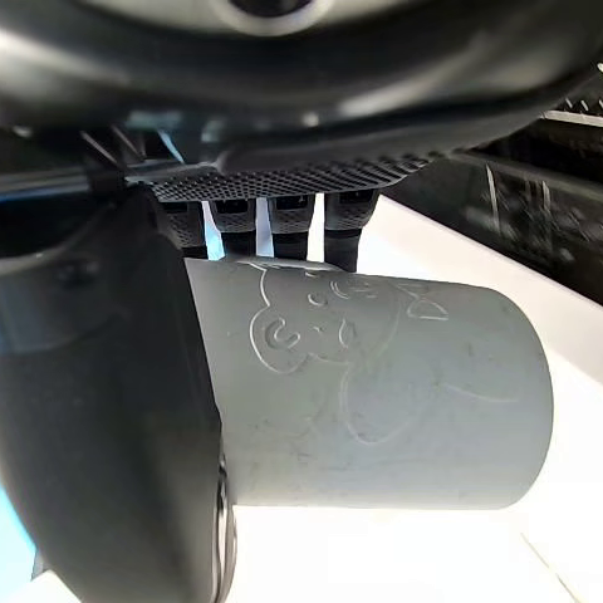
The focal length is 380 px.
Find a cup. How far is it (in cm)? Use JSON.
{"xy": [386, 388], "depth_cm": 8.9}
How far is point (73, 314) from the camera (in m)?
0.045
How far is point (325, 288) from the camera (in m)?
0.102
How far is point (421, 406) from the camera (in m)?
0.090
